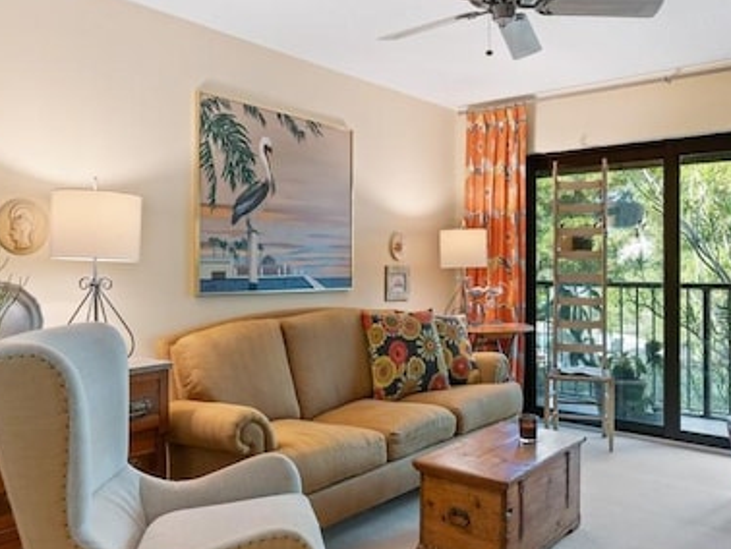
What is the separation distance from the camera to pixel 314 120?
3970 mm

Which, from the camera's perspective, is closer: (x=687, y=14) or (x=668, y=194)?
(x=687, y=14)

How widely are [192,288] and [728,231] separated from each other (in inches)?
138

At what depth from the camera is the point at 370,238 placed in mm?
4424

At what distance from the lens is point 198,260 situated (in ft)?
11.1

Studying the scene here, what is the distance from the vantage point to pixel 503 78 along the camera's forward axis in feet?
13.9

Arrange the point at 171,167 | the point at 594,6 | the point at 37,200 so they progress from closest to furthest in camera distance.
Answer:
the point at 594,6, the point at 37,200, the point at 171,167

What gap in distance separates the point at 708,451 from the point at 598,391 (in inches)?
35.3

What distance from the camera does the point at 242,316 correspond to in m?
3.62

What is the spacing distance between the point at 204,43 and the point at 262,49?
0.39 m

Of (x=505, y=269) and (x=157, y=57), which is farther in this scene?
(x=505, y=269)

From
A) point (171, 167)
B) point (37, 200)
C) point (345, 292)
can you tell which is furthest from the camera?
point (345, 292)

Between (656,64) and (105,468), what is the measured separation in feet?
12.4

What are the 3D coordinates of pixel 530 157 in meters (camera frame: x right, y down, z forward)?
(1.32, -0.93, 4.89)

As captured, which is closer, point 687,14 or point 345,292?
point 687,14

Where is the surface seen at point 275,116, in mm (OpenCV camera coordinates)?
(-524, -937, 3740)

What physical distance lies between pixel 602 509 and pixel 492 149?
2829 millimetres

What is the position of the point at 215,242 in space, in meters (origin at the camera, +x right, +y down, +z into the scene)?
(-0.80, -0.18, 3.45)

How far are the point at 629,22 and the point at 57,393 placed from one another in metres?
3.11

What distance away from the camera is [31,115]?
2.75m

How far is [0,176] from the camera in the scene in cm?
267

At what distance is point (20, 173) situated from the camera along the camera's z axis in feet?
8.94

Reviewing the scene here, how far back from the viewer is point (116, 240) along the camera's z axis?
2.60m
